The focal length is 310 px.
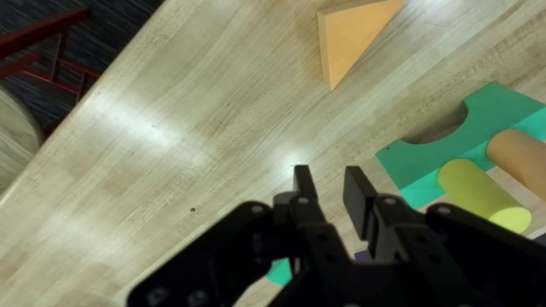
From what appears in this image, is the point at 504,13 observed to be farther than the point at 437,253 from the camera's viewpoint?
Yes

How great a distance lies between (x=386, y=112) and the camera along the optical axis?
36.1cm

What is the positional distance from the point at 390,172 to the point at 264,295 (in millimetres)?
307

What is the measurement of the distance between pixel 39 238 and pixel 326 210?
0.390 meters

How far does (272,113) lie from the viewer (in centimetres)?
35.2

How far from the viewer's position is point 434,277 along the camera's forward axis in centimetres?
7.8

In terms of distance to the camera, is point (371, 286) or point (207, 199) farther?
point (207, 199)

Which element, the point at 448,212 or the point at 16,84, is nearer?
the point at 448,212

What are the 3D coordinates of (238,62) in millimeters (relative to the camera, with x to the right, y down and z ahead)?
(-36, -94, 322)

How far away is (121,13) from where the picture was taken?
1.133 metres

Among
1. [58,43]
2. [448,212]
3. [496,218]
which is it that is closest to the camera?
[448,212]

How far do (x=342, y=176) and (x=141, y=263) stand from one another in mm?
317

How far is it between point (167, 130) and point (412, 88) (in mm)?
278

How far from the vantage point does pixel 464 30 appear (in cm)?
32.0

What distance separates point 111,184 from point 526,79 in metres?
0.499

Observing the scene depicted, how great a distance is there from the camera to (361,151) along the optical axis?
1.264 ft

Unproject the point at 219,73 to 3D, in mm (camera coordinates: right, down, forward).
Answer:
(-56, -83, 327)

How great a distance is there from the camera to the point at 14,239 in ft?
1.381

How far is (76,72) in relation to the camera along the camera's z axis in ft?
3.910

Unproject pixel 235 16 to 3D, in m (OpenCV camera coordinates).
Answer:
(-0.037, -0.132, 0.300)

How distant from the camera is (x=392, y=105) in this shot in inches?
14.04

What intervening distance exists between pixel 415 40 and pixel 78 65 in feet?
3.754

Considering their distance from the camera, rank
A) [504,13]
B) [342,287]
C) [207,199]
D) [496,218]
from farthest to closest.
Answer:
[207,199] > [504,13] > [496,218] > [342,287]
